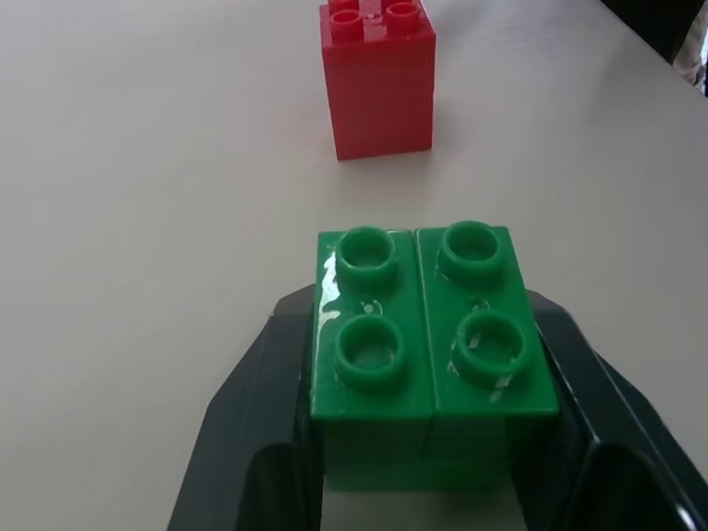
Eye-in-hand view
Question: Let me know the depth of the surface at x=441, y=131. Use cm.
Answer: 16.6 centimetres.

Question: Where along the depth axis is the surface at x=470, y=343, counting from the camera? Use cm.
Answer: 6.7 centimetres.

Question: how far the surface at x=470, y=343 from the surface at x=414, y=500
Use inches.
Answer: 1.3 inches.

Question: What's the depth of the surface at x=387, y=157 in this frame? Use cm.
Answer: 16.0 centimetres.

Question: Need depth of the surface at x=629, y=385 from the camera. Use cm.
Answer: 6.3 centimetres.

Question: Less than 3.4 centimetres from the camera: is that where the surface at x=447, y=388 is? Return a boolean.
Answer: False

